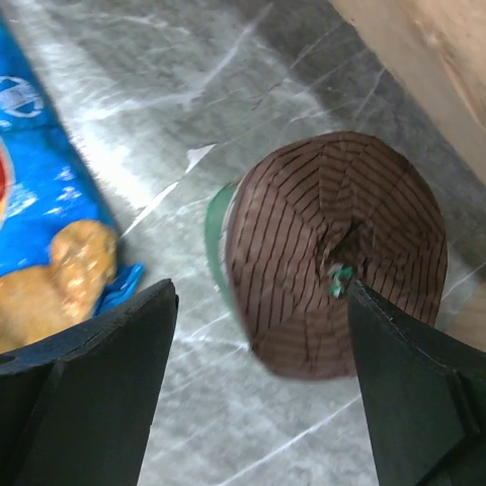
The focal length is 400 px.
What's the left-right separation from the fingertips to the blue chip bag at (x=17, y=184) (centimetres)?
Just about 12.9 cm to the left.
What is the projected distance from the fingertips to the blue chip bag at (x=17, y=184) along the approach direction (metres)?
0.071 m or so.
